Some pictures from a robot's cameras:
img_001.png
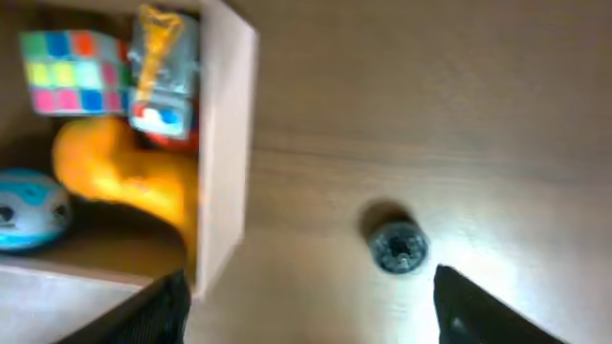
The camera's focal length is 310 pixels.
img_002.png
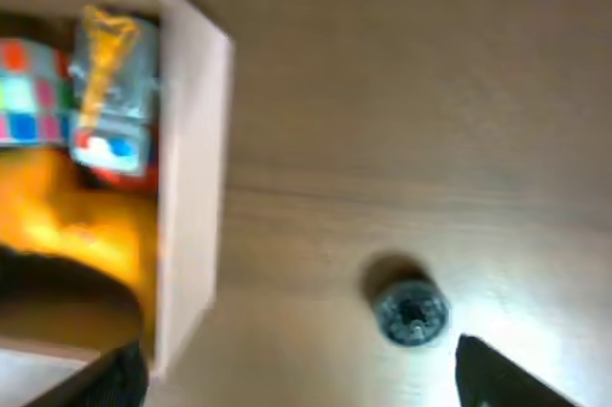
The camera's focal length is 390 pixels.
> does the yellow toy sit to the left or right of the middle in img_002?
left
